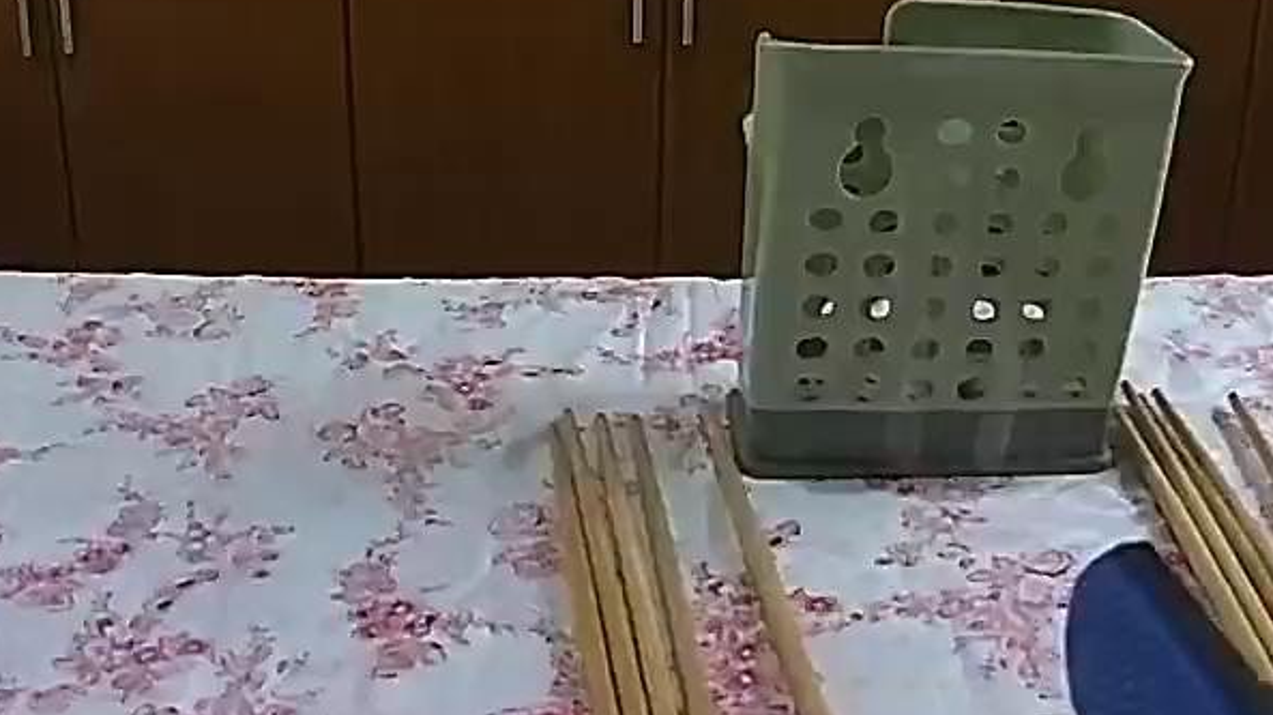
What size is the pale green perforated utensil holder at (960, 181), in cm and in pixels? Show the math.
Real span ≈ 15.2 cm
Opposite edges: (953, 472), (974, 0)
Span in pixels = √((974 − 953)² + (472 − 0)²) = 472 px
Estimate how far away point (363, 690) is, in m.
0.311
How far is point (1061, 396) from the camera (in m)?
0.395
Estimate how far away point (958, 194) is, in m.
0.370
